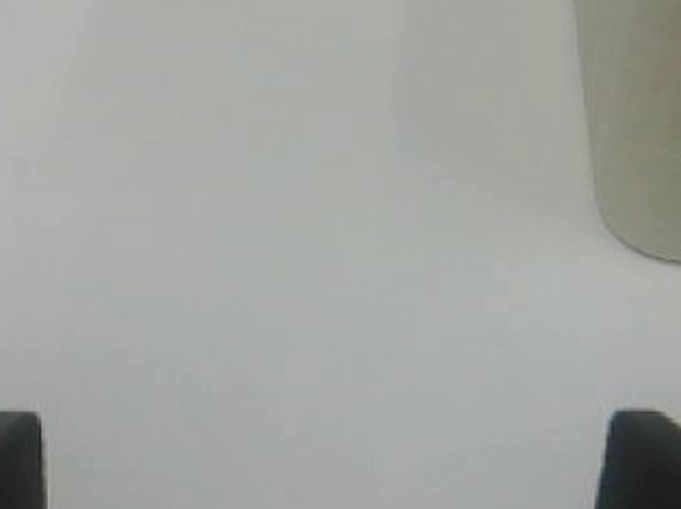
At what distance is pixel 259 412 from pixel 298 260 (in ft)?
0.24

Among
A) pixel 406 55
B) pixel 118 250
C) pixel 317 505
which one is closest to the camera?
pixel 317 505

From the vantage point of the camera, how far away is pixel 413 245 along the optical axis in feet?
1.49

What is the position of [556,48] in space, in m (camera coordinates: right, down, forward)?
(0.106, -0.102, 0.534)

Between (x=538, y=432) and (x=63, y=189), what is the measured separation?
22.3cm

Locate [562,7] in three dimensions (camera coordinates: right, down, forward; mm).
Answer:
(114, -127, 554)

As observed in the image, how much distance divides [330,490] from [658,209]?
0.552ft

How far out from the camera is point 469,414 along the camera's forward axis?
405 millimetres

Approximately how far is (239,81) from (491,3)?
141 millimetres

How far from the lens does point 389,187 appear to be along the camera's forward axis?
47.5 centimetres

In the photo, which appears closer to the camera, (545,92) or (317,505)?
(317,505)

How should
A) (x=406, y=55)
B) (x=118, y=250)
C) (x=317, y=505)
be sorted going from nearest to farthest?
(x=317, y=505) → (x=118, y=250) → (x=406, y=55)

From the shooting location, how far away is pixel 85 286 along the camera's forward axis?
0.44m

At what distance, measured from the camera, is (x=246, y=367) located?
0.41 m

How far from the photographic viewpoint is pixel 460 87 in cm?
51.5

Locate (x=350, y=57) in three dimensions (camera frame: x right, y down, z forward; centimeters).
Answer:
(0.5, -9.7, 52.7)

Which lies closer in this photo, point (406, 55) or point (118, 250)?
point (118, 250)

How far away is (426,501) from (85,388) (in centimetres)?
13.2

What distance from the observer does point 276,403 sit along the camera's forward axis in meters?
0.41

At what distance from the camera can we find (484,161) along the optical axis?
48.6 cm

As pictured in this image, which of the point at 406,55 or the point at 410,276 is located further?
the point at 406,55

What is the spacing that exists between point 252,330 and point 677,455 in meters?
0.33

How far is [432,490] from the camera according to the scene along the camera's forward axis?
1.265ft
